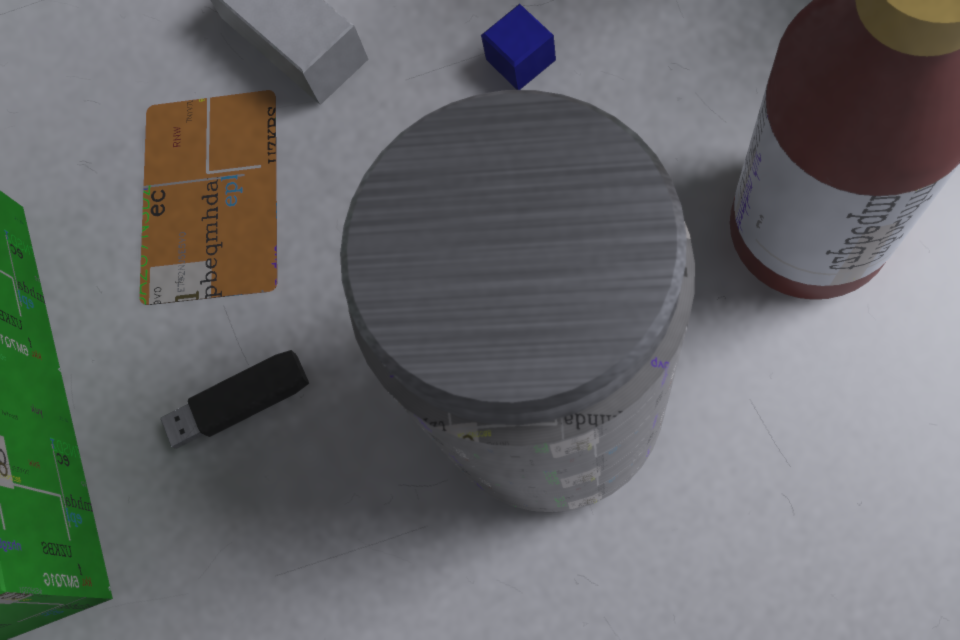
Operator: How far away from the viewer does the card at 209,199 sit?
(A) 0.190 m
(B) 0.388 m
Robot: (B) 0.388 m
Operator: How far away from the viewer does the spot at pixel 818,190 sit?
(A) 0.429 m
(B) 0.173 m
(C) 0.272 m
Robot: (C) 0.272 m
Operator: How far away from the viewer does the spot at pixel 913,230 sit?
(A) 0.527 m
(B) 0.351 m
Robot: (B) 0.351 m
